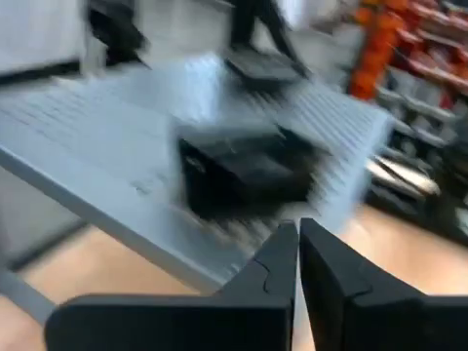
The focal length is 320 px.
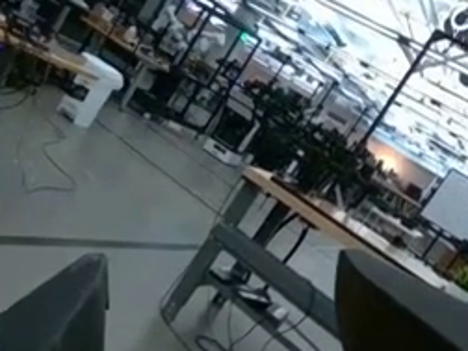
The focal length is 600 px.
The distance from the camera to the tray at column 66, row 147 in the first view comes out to 182 millimetres.
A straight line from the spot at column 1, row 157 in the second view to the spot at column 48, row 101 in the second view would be 1732 millimetres long.
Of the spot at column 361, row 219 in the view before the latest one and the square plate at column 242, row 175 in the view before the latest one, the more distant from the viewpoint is the spot at column 361, row 219 in the view before the latest one.
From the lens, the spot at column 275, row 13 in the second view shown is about 5167 millimetres away.
